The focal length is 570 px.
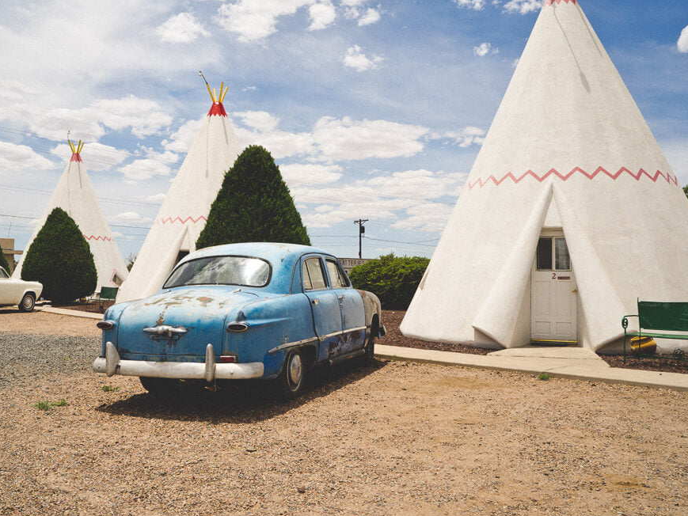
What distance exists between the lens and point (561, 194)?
9.22 m

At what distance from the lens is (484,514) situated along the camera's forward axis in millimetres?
3078

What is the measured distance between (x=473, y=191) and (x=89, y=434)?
763 cm

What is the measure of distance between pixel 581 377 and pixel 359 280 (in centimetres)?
1088

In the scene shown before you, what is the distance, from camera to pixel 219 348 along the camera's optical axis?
4634 mm

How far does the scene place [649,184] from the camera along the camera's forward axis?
30.6 ft

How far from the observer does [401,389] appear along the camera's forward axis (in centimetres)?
617

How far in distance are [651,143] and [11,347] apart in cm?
1081

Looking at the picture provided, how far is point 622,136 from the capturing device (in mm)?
9514

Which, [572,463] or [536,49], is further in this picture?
[536,49]

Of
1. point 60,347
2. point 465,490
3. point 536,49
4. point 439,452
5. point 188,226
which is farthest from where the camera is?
point 188,226

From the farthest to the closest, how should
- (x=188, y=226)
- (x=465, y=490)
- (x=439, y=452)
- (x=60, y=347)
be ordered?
(x=188, y=226) → (x=60, y=347) → (x=439, y=452) → (x=465, y=490)

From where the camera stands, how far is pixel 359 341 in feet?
23.2

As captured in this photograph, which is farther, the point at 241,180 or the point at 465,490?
the point at 241,180

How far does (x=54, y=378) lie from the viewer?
626 cm

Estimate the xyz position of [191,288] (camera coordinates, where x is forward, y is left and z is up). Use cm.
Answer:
(544, 148, -30)

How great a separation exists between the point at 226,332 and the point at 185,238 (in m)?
12.1

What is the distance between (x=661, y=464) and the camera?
13.0 feet

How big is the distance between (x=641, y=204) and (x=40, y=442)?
8706 millimetres

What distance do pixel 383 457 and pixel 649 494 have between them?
1540mm

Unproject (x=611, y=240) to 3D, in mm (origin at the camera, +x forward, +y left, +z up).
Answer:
(8882, -3969, 274)

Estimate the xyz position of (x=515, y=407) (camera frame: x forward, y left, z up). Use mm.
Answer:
(5472, -1566, -1377)

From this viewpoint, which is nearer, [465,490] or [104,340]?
[465,490]
